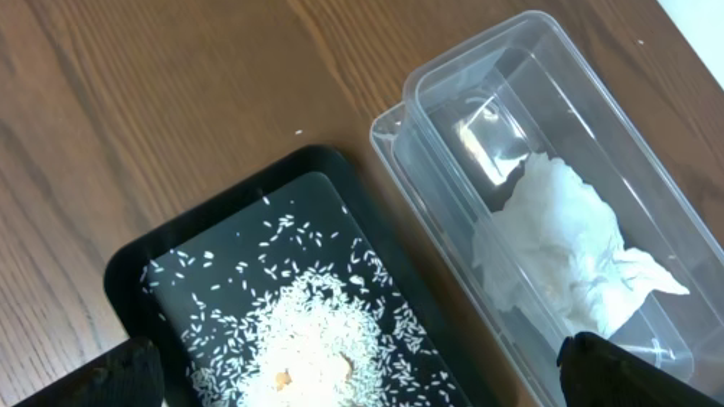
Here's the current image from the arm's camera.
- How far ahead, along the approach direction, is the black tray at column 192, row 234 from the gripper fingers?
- 0.239 meters
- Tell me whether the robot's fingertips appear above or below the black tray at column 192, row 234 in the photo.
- below
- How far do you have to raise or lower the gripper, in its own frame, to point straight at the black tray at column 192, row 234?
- 0.114 meters down
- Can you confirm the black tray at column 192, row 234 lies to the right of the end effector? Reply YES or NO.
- NO
